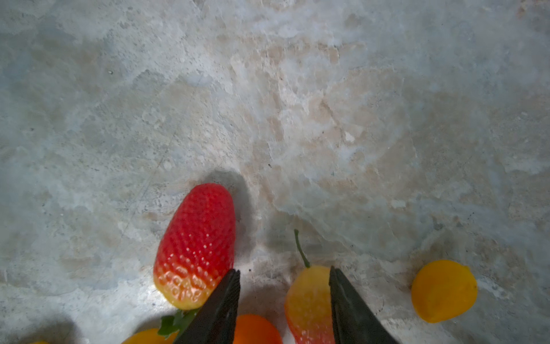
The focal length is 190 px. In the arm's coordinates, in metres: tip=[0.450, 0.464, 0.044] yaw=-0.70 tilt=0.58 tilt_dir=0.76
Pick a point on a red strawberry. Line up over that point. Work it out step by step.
Red strawberry: at (195, 254)
Spot straight below the gripper: (277, 259)
Gap right in the picture ≈ -0.042 m
Gap up in the picture ≈ 0.011 m
Picture right, in the arm's axes = (cos(yaw), sin(yaw)) = (cos(-0.70), sin(-0.70)) = (0.765, -0.644)
Picture up, in the arm's axes = (-sin(yaw), cos(yaw)) = (0.644, 0.765)
Move = gap right * picture right + gap up * picture up = -0.042 * (0.765, -0.644) + 0.011 * (0.644, 0.765) = (-0.025, 0.035) m
Goal = tip + move = (0.450, 0.464) + (-0.025, 0.035) = (0.425, 0.499) m
Length of the move = sqrt((-0.025)^2 + 0.035^2) = 0.043 m
Already lined up (within 0.02 m)? 0.043 >= 0.02, so no
